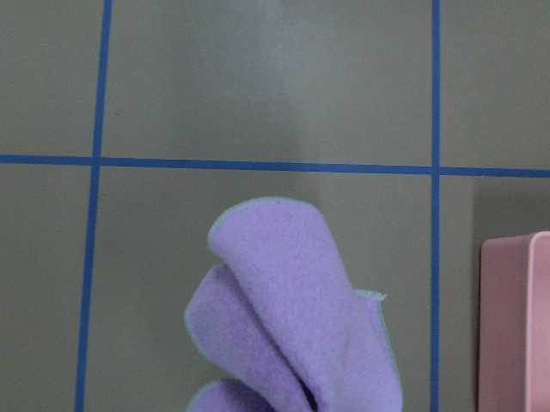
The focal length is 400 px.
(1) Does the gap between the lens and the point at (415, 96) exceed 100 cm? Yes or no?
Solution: No.
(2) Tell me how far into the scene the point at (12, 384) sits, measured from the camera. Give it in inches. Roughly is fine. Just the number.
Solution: 17
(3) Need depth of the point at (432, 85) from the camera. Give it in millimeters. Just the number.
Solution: 478
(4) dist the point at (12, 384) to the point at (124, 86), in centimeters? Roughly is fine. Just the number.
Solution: 36
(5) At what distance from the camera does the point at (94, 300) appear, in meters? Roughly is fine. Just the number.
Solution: 0.45
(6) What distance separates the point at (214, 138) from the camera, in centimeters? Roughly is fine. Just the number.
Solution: 46
